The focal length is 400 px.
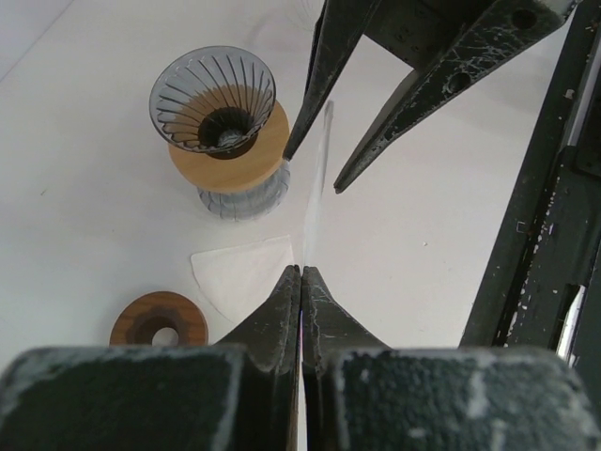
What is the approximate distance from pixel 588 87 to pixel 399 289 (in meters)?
0.365

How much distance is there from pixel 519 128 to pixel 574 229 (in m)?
0.142

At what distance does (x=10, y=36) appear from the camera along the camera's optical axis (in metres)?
0.573

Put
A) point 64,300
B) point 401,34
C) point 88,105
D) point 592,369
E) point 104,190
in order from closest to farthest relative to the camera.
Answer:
1. point 401,34
2. point 592,369
3. point 64,300
4. point 104,190
5. point 88,105

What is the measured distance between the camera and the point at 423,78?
16.2 cm

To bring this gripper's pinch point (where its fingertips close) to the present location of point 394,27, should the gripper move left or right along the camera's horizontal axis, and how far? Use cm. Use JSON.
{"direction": "right", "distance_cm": 4.4}

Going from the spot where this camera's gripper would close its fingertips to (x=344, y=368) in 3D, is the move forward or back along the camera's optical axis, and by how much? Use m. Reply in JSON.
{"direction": "back", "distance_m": 0.117}

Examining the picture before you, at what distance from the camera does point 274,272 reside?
1.492 ft

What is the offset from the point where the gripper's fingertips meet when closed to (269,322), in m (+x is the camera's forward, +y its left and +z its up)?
(-0.058, 0.008, -0.004)

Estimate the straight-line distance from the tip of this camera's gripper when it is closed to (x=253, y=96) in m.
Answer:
0.272

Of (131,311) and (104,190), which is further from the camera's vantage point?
(104,190)

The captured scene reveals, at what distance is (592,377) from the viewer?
1.279ft

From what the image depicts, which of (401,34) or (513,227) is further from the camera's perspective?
(513,227)

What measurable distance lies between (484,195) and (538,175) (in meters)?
0.078

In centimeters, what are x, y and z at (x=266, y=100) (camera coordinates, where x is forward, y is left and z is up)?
(35.0, 3.0, 10.9)

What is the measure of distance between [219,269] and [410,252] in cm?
21.8

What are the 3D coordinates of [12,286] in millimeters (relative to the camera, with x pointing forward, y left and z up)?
(469, 334, -70)

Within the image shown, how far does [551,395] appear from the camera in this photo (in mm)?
31

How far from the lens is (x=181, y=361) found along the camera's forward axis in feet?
0.108

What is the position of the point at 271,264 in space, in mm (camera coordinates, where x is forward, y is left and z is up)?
(458, 32, -44)

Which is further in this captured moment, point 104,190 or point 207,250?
point 104,190

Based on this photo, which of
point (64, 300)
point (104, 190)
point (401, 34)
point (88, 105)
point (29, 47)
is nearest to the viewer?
point (401, 34)

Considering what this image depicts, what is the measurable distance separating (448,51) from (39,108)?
59.3 centimetres

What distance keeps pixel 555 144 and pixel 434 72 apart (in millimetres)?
433

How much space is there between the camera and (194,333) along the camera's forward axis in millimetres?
411

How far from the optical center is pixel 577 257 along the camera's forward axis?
0.436 meters

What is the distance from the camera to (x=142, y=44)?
1.939 ft
